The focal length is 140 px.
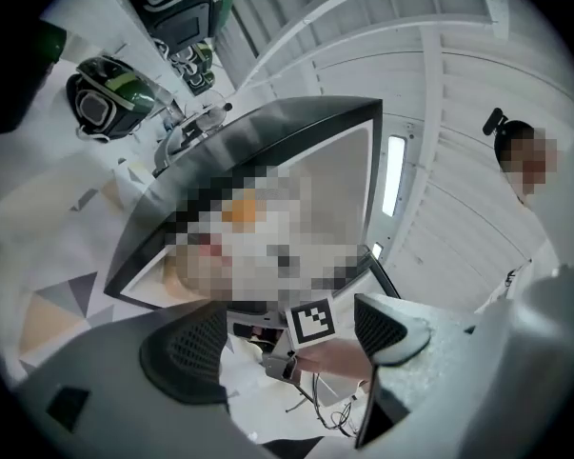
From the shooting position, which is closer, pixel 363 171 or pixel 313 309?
pixel 313 309

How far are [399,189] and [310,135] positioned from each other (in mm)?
1989

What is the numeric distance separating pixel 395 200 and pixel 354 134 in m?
2.007

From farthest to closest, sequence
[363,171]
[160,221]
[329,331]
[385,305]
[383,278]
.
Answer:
1. [383,278]
2. [363,171]
3. [329,331]
4. [160,221]
5. [385,305]

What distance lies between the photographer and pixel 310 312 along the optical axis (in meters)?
0.167

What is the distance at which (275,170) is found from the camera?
13.4 cm

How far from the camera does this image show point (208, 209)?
127 millimetres

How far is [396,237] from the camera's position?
2190mm

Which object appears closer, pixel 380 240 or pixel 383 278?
pixel 383 278

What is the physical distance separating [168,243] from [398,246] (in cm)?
322.0

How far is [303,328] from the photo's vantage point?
0.161 meters

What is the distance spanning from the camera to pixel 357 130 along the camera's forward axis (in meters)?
0.143

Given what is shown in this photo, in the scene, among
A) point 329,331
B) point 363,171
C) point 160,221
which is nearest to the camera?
point 160,221

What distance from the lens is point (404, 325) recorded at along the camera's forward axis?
3.9 centimetres

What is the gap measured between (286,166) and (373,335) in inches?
5.88

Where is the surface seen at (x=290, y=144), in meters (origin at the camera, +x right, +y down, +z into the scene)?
(0.003, -0.079, 0.121)

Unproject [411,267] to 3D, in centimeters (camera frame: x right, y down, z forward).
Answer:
(251.7, 77.3, 230.6)

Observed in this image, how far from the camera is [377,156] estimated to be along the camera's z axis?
0.615 feet

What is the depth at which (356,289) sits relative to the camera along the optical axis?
1.257 feet

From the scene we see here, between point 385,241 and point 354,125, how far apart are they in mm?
3435

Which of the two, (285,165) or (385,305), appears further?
(285,165)

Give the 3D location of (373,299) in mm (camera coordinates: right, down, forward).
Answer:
(47, 38, 66)

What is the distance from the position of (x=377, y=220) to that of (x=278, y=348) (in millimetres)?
3231
